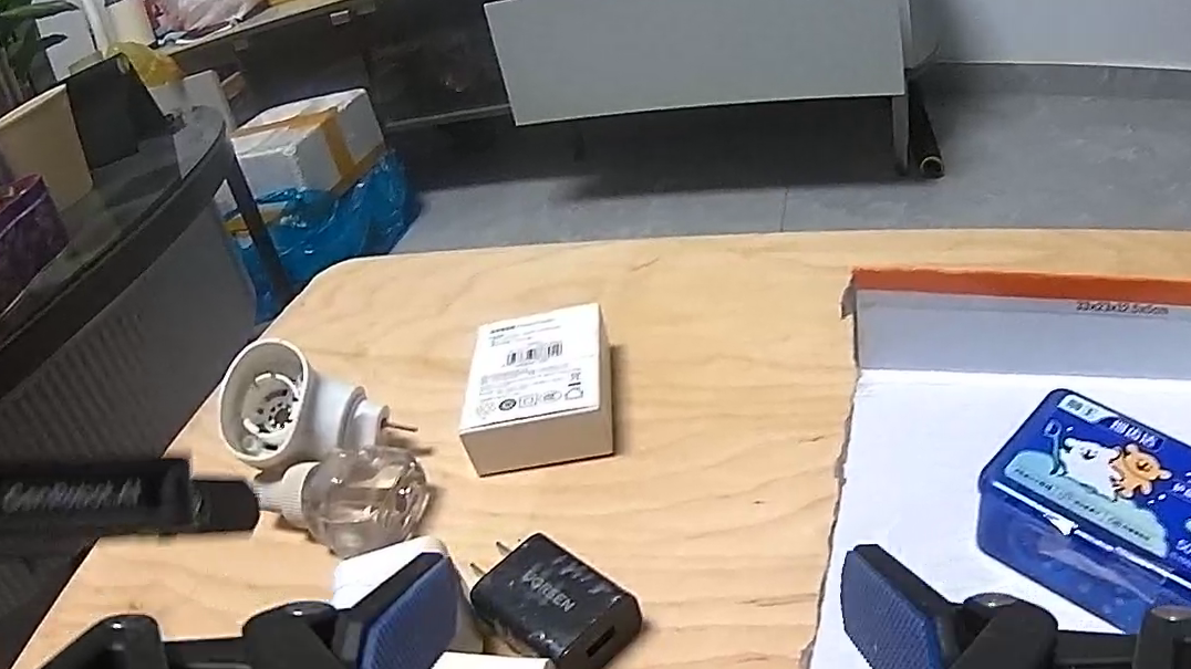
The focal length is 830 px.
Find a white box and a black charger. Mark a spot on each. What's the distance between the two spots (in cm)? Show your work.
White box: pixel (539, 388), depth ≈ 32.1 cm
Black charger: pixel (556, 609), depth ≈ 24.3 cm
Difference in the image plane ≈ 6.8 cm
Depth difference = 32.1 − 24.3 = 7.8 cm
Distance = √(difference in the image plane² + depth difference²) = √(6.8² + 7.8²) = 10.3 cm
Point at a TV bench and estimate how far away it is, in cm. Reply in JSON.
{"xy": [700, 34], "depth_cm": 107.3}
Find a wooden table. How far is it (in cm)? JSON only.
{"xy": [722, 477], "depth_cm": 30.6}
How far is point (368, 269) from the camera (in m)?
0.495
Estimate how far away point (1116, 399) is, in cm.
28.5
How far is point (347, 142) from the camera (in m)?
1.259
